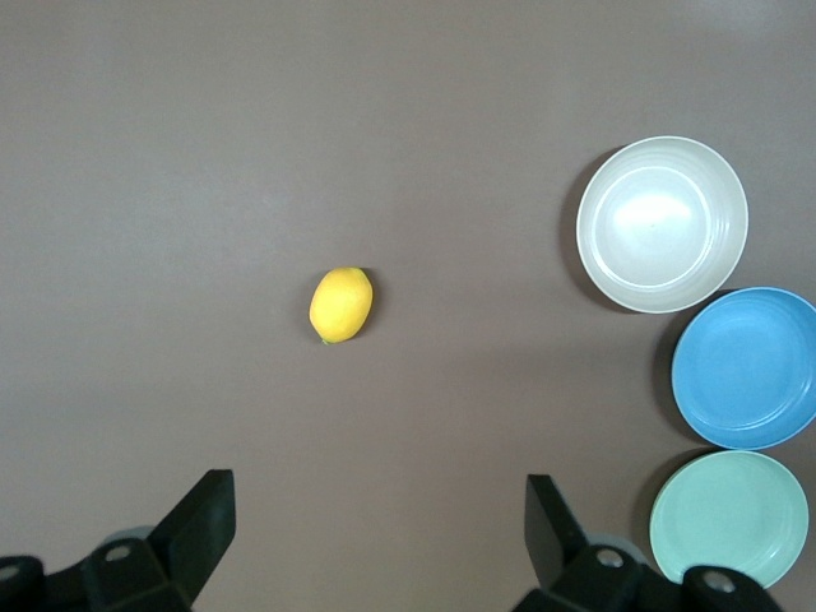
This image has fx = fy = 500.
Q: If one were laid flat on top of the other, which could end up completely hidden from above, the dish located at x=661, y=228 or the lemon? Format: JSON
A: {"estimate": "the lemon"}
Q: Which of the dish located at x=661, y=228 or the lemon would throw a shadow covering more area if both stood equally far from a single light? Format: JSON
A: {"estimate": "the dish"}
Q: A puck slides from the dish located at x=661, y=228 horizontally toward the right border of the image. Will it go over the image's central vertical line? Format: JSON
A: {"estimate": "no"}
